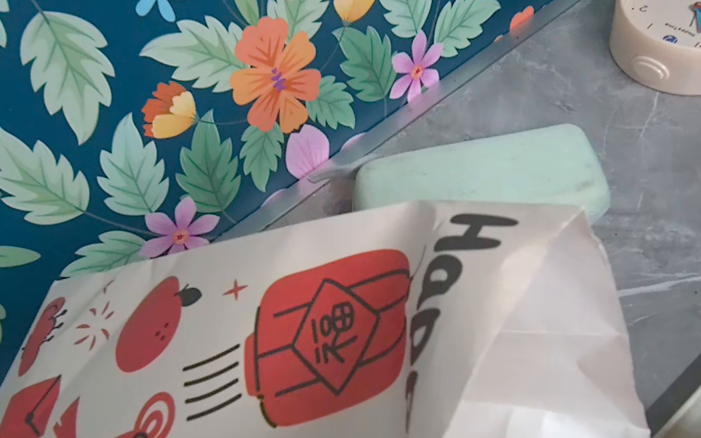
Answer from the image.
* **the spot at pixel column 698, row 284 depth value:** 304 mm.
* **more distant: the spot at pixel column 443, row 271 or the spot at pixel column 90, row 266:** The spot at pixel column 90, row 266.
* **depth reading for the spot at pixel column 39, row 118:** 331 mm.
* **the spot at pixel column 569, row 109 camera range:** 416 mm.
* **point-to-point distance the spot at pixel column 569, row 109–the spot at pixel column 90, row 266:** 389 mm.
